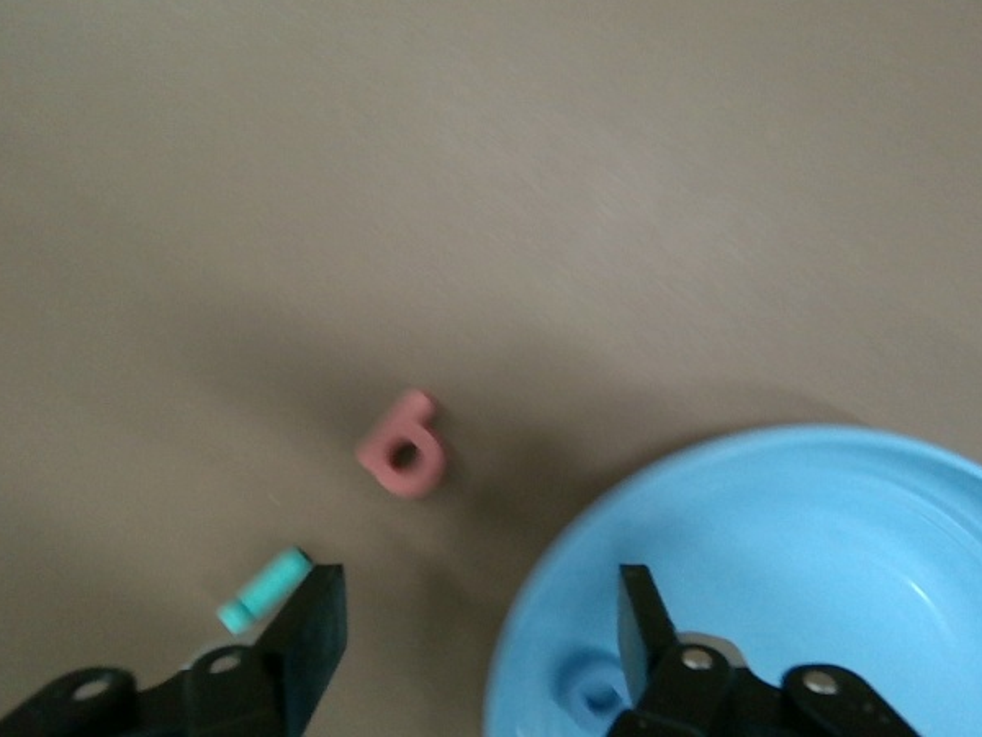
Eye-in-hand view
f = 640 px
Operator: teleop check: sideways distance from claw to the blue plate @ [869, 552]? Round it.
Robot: Roughly 5 in to the right for the blue plate.
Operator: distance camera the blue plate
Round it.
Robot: It's roughly 8 in from the lens.
